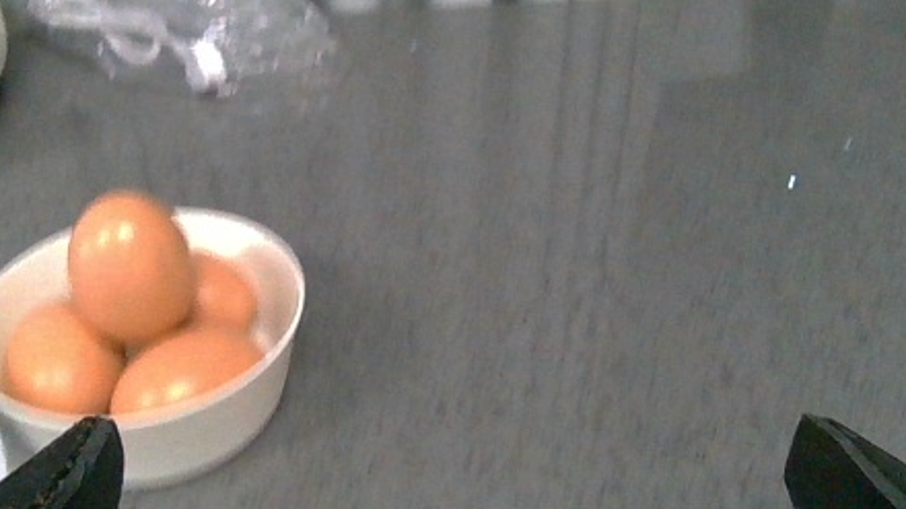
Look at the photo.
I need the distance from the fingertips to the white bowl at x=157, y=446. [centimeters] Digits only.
18.3
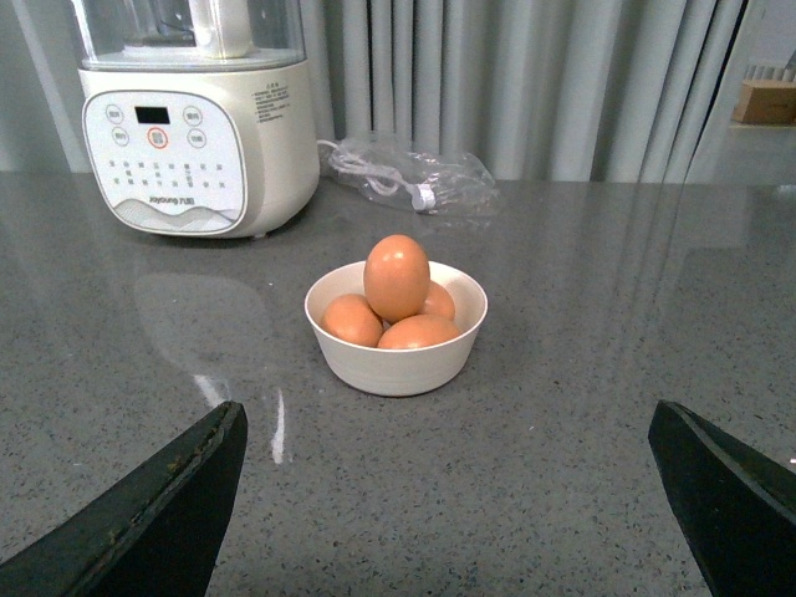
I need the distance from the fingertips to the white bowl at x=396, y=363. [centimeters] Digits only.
19.0
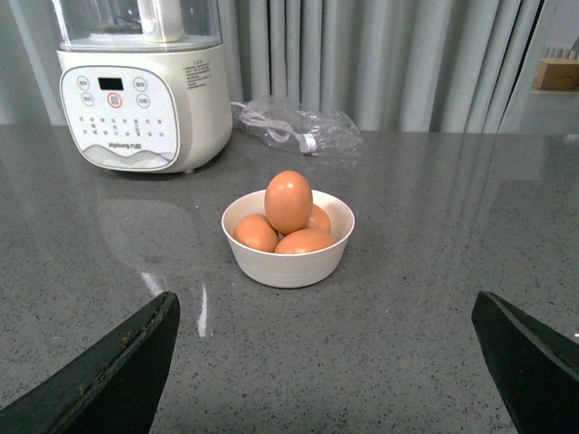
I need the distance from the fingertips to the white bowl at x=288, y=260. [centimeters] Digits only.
18.6
